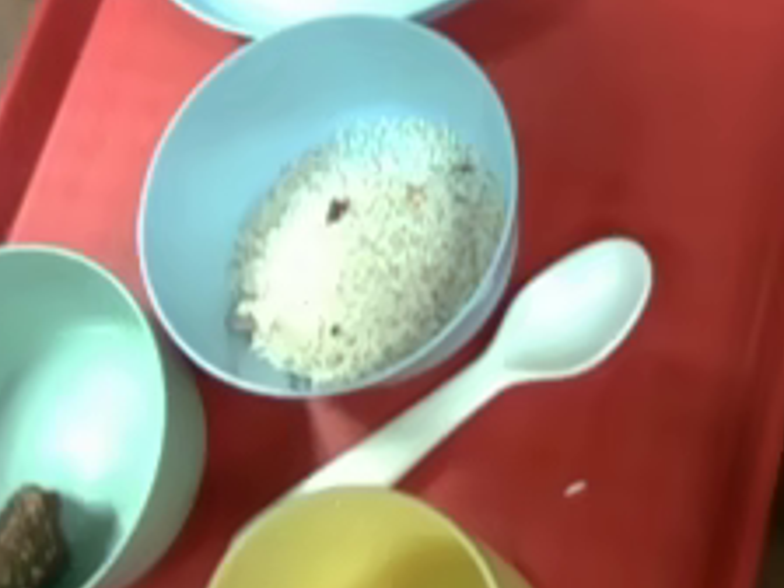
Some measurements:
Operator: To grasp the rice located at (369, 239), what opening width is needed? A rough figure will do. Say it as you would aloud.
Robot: Nine centimetres.
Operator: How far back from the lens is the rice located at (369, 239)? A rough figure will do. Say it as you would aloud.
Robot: Thirty-six centimetres.
